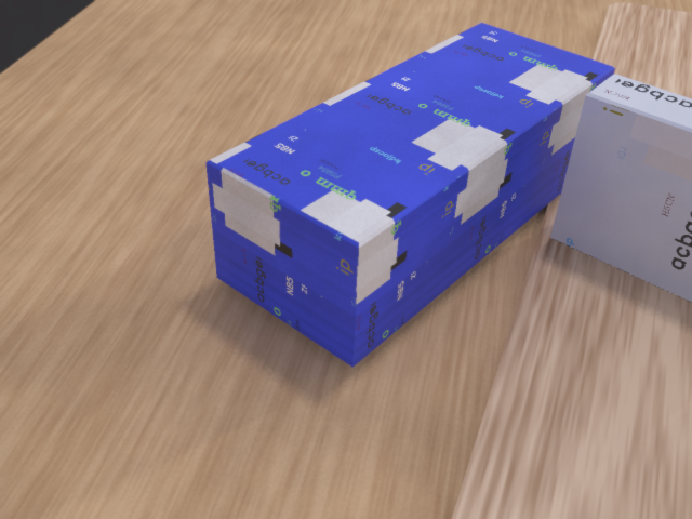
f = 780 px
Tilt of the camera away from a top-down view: 51°
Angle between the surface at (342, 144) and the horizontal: 0°
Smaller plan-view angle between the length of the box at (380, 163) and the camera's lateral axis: 49°
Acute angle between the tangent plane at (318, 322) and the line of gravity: 0°
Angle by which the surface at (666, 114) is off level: 1°
